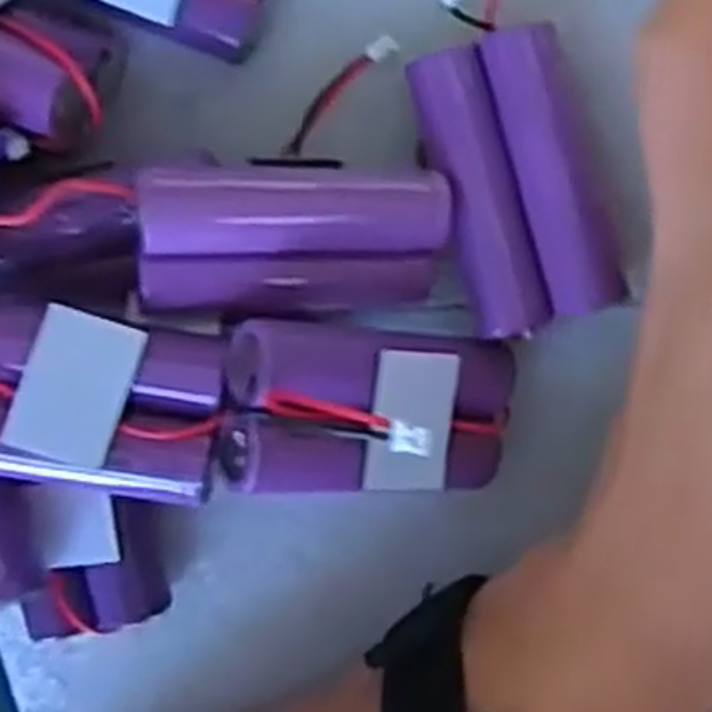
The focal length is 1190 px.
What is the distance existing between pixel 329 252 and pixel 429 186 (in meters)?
0.027

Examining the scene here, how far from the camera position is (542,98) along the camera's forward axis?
265 millimetres

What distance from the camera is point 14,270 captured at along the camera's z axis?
29.2cm

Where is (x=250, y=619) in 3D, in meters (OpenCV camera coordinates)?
(-0.026, 0.066, 0.306)

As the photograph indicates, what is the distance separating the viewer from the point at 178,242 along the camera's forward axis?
0.832 feet

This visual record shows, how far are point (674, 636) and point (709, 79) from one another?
103 mm

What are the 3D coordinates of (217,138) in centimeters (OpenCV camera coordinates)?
(-3.3, -5.3, 29.1)

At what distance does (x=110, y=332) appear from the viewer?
0.823ft

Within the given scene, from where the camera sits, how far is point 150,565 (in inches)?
11.86

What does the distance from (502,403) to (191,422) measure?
73 millimetres

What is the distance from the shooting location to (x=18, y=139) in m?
0.279

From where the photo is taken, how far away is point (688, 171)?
0.705ft

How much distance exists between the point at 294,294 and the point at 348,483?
0.047 metres

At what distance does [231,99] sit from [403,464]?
10.0 cm

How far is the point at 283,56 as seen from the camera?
29.0 cm

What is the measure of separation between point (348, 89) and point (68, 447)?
0.104 metres

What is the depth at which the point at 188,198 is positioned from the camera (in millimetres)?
252

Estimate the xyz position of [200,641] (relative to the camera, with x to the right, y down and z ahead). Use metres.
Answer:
(-0.039, 0.072, 0.309)
